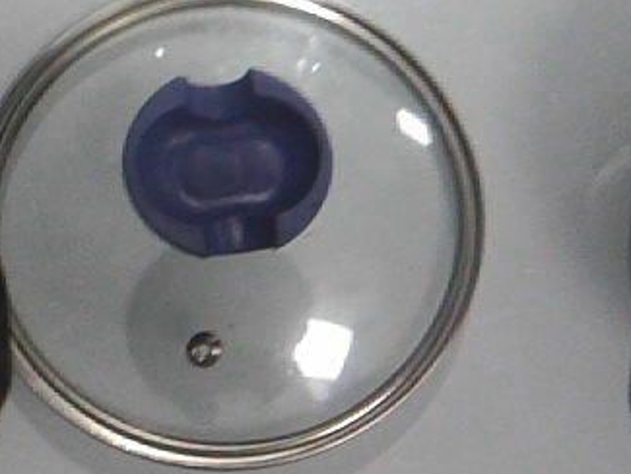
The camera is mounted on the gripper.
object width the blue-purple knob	2.3 in
